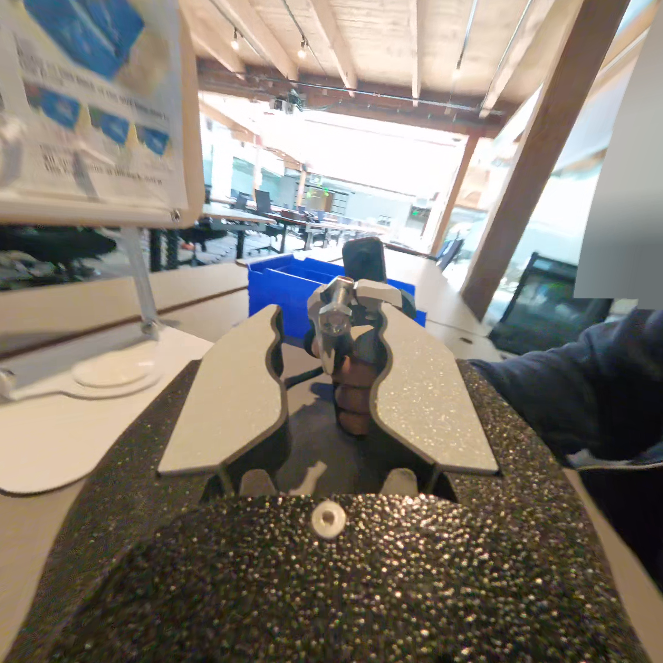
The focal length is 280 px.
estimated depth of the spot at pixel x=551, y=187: 4045 mm.
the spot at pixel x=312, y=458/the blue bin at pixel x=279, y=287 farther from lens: The blue bin at pixel x=279, y=287.
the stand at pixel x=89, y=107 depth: 236 mm.
